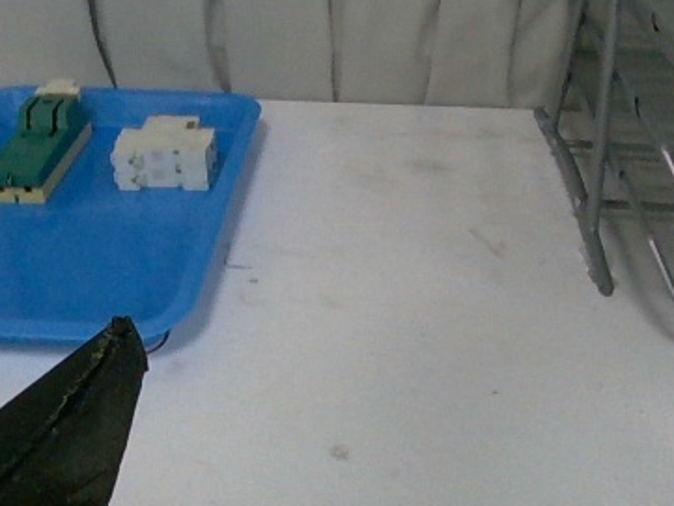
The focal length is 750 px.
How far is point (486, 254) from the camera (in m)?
0.551
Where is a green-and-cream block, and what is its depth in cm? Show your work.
Location: (36, 139)
Edge pixels: (13, 132), (72, 164)
Size in the image = sqrt((72 - 13)^2 + (164 - 132)^2) = 67 px
Real size: about 5.4 cm
Distance = focal length * real size / size in the image = 750 * 5.4 / 67 = 60.4 cm
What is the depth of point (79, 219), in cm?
56.9
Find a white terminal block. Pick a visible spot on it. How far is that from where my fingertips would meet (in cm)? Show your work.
Where the fingertips would meet: at (430, 330), depth: about 10.2 cm
White terminal block: at (165, 154), depth: about 59.4 cm
Forward = object depth - fingertip depth = 59.4 - 10.2 = 49.2 cm
Right of the fingertips: about -16.8 cm
Down from the fingertips: about -3.7 cm
Distance = sqrt(forward^2 + right^2 + down^2) = sqrt(49.2^2 + (-16.8)^2 + (-3.7)^2) = 52.1 cm
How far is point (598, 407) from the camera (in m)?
0.427
